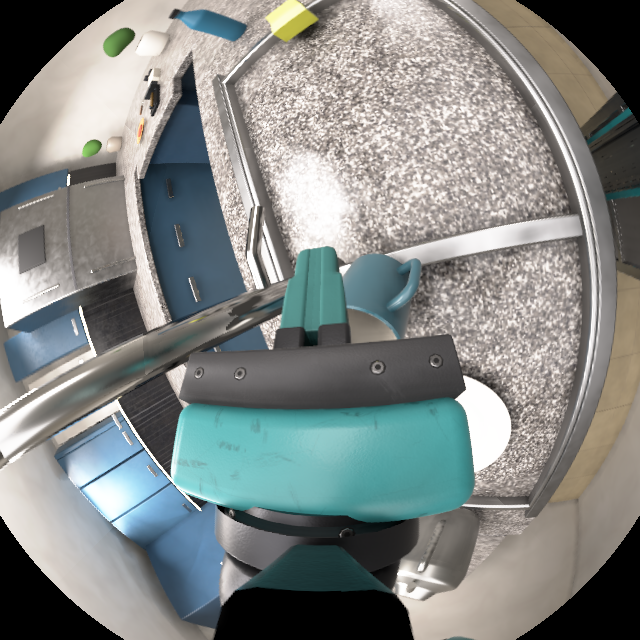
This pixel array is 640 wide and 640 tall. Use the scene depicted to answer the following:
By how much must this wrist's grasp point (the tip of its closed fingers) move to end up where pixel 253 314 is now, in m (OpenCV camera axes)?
(-0.069, 0.021, 0.096)

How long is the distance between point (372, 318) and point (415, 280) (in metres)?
0.134

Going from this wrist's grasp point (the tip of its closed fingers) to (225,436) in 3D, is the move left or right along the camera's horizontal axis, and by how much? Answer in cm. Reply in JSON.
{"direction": "left", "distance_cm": 2.9}

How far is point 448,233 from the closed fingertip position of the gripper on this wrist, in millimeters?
212

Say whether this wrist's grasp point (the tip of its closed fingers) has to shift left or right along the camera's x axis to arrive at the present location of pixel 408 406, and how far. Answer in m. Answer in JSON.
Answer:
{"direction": "right", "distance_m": 0.023}

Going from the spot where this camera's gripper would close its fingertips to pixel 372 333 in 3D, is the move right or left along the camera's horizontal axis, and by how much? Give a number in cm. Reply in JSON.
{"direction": "right", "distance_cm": 7.0}

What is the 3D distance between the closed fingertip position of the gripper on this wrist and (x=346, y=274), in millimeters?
143

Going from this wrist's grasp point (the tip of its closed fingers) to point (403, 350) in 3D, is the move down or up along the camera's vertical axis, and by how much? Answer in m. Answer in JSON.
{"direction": "down", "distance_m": 0.036}

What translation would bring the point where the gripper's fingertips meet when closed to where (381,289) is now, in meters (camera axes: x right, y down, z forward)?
(0.061, -0.004, 0.093)

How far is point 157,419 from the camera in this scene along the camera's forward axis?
1.695 metres

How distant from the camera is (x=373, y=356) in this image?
0.065m

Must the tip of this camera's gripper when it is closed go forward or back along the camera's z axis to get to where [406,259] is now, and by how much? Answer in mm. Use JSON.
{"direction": "forward", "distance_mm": 139}

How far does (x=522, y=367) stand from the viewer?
22.6 cm

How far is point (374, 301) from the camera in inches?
8.22

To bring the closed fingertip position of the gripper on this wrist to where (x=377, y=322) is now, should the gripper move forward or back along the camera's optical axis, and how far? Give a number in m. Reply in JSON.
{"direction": "forward", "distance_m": 0.184}

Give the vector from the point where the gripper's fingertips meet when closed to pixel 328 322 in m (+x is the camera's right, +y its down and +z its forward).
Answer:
(0.002, 0.028, -0.046)

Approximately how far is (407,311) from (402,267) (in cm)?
5.1

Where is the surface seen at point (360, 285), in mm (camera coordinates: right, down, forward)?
(41, -35, 226)

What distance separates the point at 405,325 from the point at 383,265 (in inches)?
2.95

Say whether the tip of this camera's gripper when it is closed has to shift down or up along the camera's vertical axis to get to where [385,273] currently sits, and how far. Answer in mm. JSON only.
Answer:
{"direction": "up", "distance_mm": 25}
